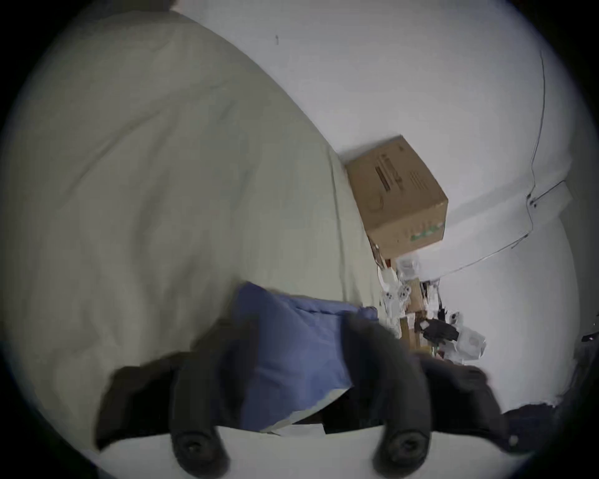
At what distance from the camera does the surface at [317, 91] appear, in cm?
73.7 cm
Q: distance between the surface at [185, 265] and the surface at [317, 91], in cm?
104.3 cm
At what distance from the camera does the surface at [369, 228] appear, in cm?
91.9 cm
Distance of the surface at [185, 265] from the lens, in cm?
13.7 cm
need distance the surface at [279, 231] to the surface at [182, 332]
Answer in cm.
19.4 cm
